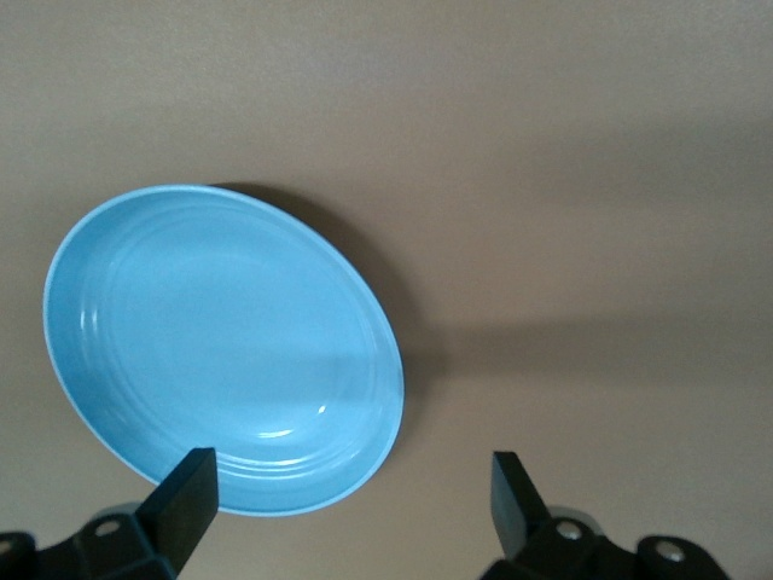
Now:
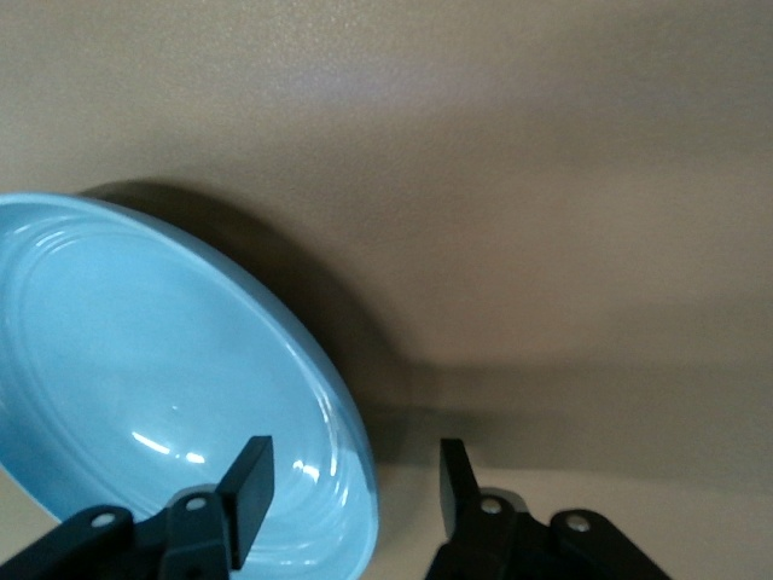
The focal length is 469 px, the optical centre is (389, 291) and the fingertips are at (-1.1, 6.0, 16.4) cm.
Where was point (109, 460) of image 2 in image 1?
[166, 412]
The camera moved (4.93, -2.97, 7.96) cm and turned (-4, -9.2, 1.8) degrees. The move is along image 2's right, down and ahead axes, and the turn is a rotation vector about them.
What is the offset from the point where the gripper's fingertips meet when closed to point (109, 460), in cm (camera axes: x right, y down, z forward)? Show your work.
Match in image 1: (166, 412)
Lens distortion: small
Corrected for the turn = (166, 412) rotated by (4, 9.2, -1.8) degrees = (258, 377)
Parallax in x = 258 - 109 = 149 px
Pixels from centre = 258 - 389 = -131 px
Depth = (focal length * move right - pixels from centre * move ahead) / parallax = (469 * 4.93 - (-131) * 7.96) / 149 = (2312.17 - (-1042.76)) / 149 = 3354.93 / 149 = 22.5 cm
Right of the camera ≈ -13.6 cm
Down from the camera ≈ 8.2 cm
Offset = (right, down, depth) - fingertips = (-13.6, 8.2, 22.5) - (-1.1, 6.0, 16.4) = (-12.5, 2.2, 6.1) cm
Is that point where the fingertips would close? no
